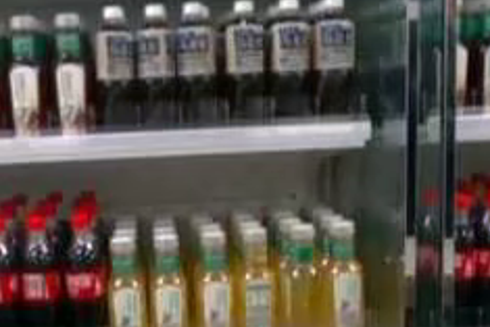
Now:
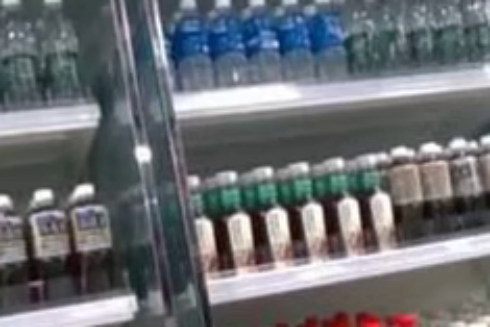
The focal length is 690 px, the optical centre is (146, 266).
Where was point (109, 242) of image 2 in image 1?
[351, 62]
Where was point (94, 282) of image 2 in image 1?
[333, 103]
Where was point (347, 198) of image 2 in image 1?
out of view
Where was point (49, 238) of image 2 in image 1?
[289, 51]
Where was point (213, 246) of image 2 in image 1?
[464, 78]
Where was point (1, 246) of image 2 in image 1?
[239, 55]
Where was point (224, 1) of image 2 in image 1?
out of view
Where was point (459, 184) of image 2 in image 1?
out of view
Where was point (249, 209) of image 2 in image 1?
out of view
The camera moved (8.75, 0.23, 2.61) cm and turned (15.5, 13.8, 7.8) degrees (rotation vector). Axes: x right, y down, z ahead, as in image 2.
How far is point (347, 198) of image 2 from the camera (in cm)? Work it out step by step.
In image 1: out of view, so can't triangulate
Depth ≈ 128.9 cm
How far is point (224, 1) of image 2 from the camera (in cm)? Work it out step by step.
In image 1: out of view, so can't triangulate
Depth ≈ 131.6 cm
